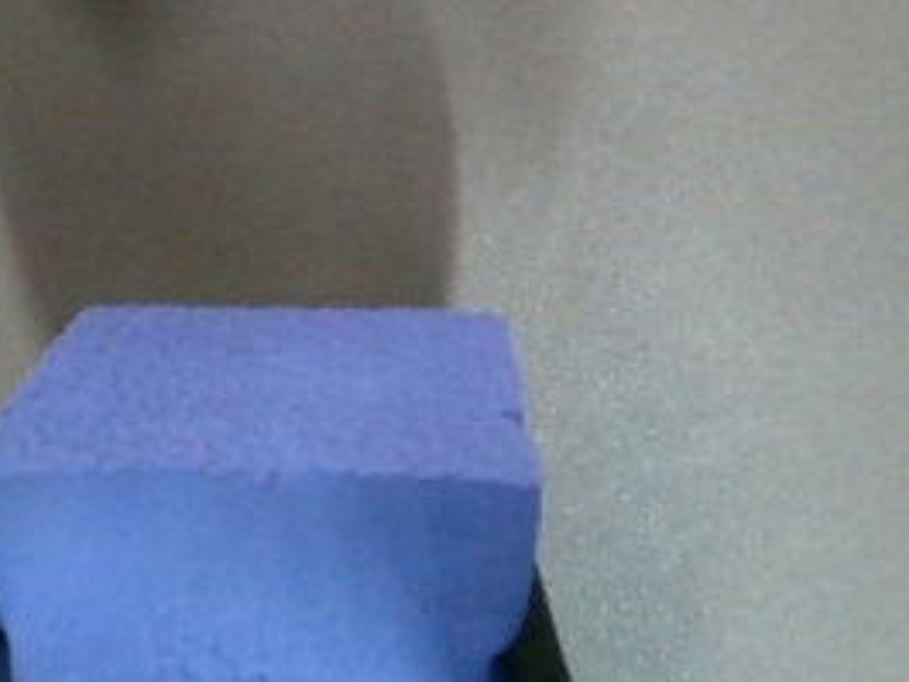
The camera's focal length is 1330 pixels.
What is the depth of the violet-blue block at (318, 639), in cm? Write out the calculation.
Actual span ≈ 5.1 cm
Edge pixels: (8, 639), (509, 639)
Span in pixels = 509 − 8 = 501 px
Distance = focal length × actual span / span in pixels = 1330 × 5.1 / 501 = 13.5 cm
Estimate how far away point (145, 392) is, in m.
0.147
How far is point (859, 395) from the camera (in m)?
0.216
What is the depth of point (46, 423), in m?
0.140
